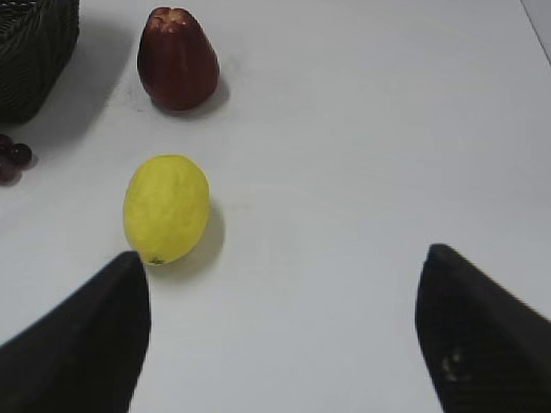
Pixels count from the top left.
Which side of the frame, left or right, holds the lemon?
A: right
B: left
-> B
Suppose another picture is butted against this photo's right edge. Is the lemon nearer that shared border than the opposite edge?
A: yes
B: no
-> B
